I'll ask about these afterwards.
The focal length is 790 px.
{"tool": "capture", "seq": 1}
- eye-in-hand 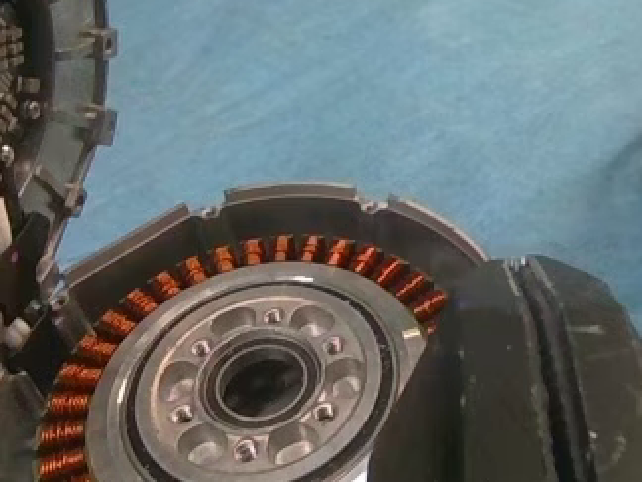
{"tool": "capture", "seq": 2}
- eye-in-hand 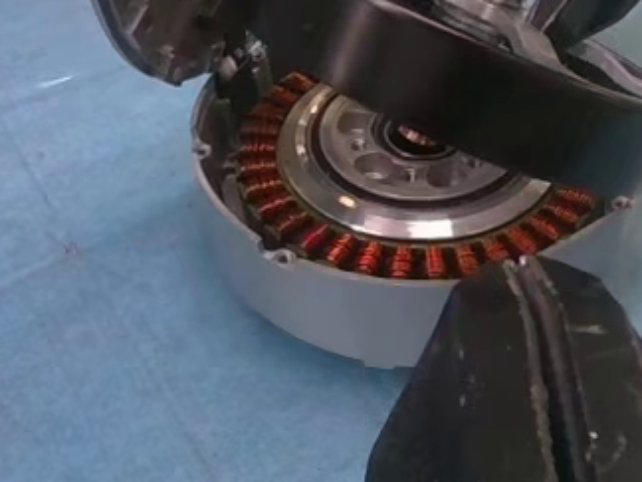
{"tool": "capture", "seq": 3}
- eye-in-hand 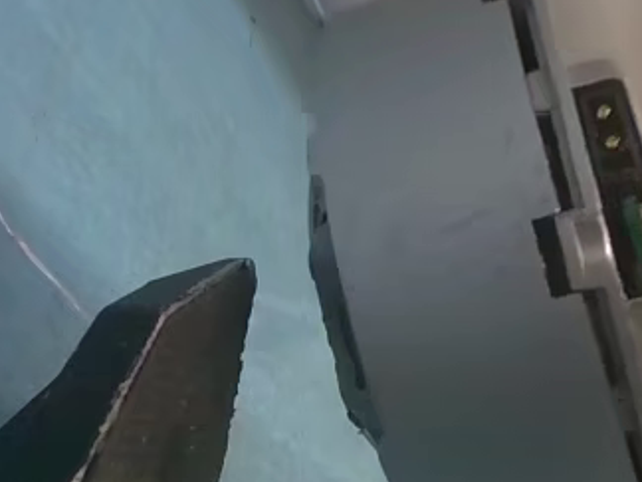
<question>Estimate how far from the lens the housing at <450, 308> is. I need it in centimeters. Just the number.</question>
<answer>8.6</answer>
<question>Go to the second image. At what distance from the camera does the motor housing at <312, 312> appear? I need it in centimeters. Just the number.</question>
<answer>14.2</answer>
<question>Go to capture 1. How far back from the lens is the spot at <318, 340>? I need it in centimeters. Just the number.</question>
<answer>14.5</answer>
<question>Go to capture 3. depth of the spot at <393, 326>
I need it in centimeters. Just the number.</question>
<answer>8.8</answer>
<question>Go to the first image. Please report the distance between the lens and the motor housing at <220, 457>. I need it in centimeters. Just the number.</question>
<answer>13.1</answer>
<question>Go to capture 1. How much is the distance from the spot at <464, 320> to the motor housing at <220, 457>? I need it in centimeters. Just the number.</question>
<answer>6.6</answer>
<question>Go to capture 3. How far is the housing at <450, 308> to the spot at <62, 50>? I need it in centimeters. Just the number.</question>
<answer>19.3</answer>
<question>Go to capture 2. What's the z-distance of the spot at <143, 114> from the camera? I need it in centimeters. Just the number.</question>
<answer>22.5</answer>
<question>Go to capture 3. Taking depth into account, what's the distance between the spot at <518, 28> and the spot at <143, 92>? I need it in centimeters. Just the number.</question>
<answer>21.8</answer>
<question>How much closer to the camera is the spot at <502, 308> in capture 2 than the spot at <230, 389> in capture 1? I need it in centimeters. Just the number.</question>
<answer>6.1</answer>
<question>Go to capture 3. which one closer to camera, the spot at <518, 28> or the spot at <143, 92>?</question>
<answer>spot at <518, 28></answer>
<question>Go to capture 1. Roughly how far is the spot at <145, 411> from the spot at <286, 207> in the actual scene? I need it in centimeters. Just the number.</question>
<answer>5.2</answer>
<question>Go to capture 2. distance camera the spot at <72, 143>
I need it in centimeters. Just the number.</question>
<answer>21.9</answer>
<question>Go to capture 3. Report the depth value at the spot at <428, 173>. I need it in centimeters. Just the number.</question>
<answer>8.8</answer>
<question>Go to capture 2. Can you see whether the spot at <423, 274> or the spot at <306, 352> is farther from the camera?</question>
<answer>spot at <306, 352></answer>
